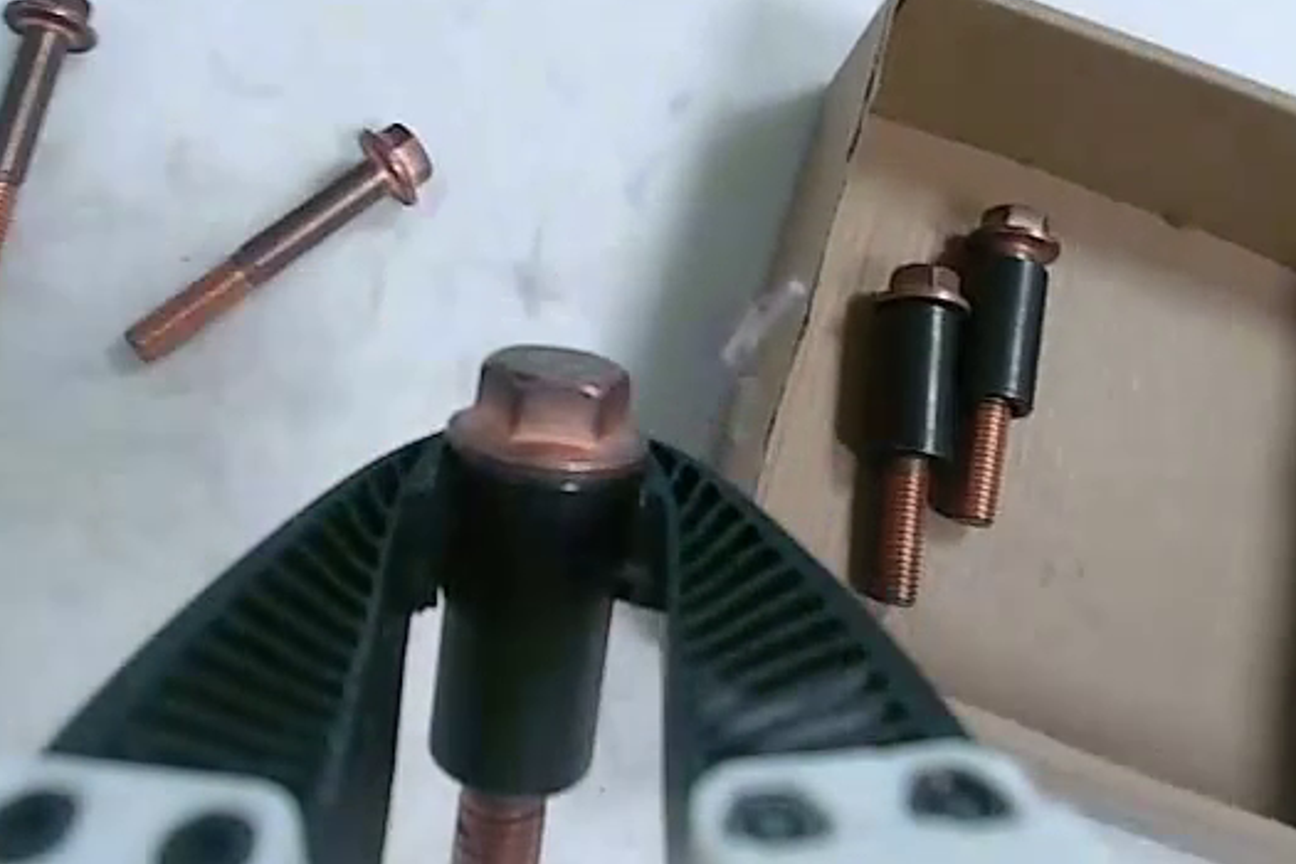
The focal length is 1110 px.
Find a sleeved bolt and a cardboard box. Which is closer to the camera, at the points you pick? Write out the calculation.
Sleeved bolt: at (541, 591), depth ≈ 11.9 cm
Cardboard box: at (830, 218), depth ≈ 21.6 cm
Comparison: 11.9 < 21.6
Answer: sleeved bolt
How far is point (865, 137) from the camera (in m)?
0.28
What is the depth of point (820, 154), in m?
0.25
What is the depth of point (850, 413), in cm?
25.1
